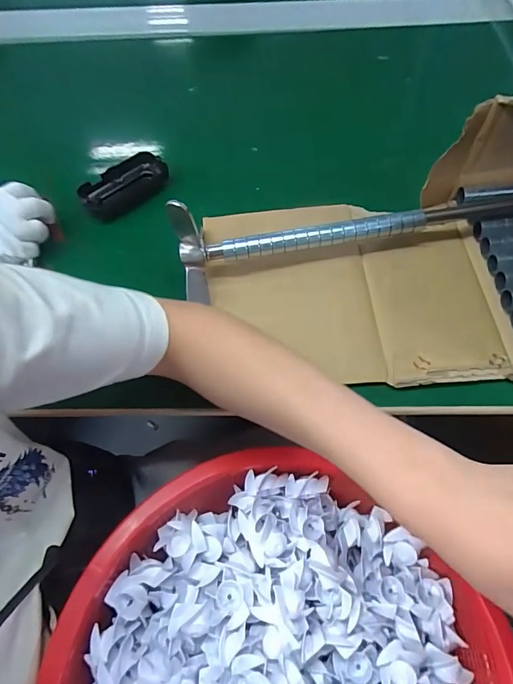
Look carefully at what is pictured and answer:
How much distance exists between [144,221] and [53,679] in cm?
46.0

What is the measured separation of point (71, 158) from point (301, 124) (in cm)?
71.2

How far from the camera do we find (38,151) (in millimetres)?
1262

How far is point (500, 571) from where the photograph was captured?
213mm

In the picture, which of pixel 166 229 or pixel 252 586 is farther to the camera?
pixel 166 229

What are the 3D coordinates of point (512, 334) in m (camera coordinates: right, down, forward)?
(0.272, -0.008, 0.447)

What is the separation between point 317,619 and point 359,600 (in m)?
0.049

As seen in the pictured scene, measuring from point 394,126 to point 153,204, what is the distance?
80.4 centimetres

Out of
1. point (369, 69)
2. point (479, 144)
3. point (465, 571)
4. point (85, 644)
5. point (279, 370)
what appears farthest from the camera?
point (369, 69)

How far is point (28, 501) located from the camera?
35.2cm

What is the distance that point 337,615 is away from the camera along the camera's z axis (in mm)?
401

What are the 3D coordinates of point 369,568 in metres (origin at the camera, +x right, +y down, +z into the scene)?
(0.117, 0.235, 0.437)

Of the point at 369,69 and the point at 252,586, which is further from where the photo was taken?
the point at 369,69

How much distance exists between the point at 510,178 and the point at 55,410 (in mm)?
554

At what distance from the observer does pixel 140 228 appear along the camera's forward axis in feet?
1.683

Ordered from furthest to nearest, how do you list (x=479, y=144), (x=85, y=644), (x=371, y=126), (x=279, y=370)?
(x=371, y=126) → (x=479, y=144) → (x=85, y=644) → (x=279, y=370)

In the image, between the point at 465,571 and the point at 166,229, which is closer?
the point at 465,571

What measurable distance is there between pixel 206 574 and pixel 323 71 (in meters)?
0.944

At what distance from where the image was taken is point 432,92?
0.938m

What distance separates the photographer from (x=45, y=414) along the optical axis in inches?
15.77

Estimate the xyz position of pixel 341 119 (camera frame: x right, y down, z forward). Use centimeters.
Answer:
(21.3, -55.5, 105.1)

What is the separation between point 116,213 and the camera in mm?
521

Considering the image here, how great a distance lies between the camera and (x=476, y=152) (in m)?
0.462
